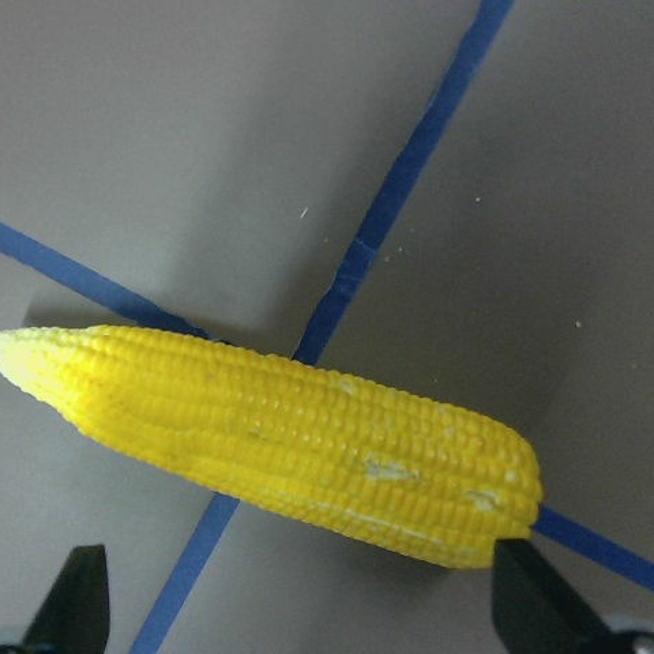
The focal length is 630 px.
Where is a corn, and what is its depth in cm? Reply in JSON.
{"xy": [270, 435], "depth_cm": 19.1}
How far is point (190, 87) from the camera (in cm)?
22.2
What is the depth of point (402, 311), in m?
0.230
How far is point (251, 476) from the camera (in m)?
0.193
